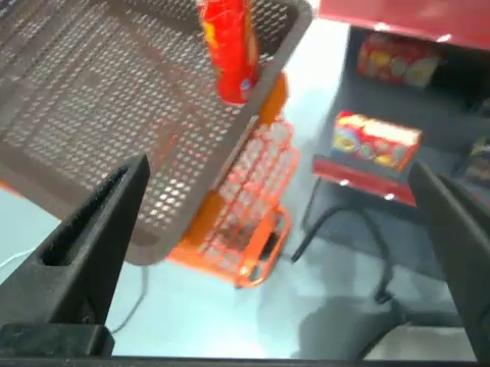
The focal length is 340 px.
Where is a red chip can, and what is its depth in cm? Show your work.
Pixel: (233, 67)
Opposite edges: (209, 53), (257, 47)
Size in the image = √((257 − 209)² + (53 − 47)²) = 48 px
True size ≈ 5.6 cm
Distance from the camera = focal length × true size ÷ size in the image = 340 × 5.6 ÷ 48 = 39.7 cm
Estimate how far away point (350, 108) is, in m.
0.787
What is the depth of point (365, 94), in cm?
80.3
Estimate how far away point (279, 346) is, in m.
1.092
